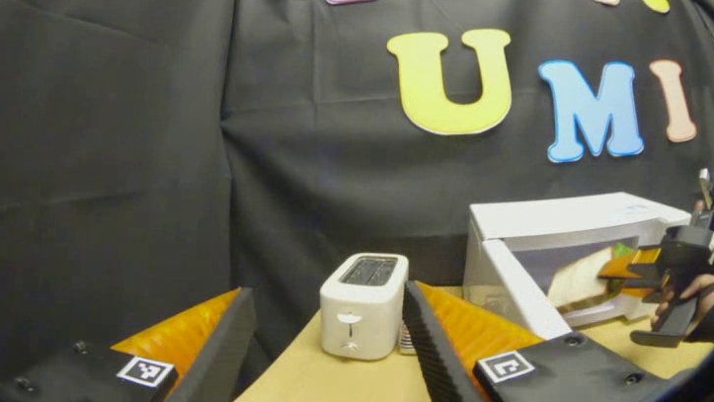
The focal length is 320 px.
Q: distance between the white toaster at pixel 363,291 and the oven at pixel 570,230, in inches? Around 14.2 in, point to point.
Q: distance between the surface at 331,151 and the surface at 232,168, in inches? Around 12.0 in, point to point.
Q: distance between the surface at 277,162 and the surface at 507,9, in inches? Around 35.1 in, point to point.
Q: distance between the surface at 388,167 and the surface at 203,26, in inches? Around 28.0 in, point to point.
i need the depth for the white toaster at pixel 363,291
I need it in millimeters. 514 mm or so.
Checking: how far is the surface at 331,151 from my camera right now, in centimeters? 84.2 cm from the camera.
